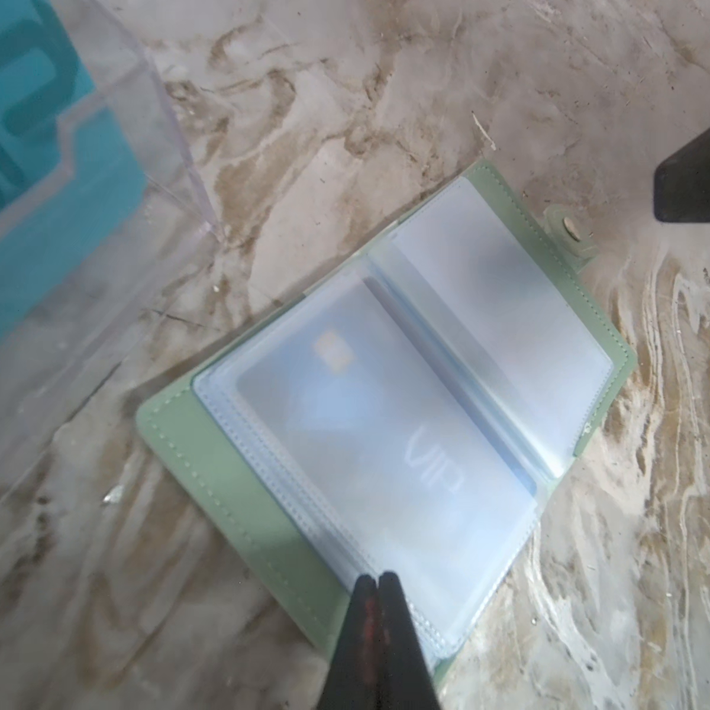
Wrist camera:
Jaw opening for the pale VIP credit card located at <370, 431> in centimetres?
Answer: 6.0 cm.
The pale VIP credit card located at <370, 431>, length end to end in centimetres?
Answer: 9.5 cm.
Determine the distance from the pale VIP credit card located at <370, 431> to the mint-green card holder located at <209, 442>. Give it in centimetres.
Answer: 4.3 cm.
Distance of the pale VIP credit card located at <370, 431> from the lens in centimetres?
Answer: 11.5 cm.
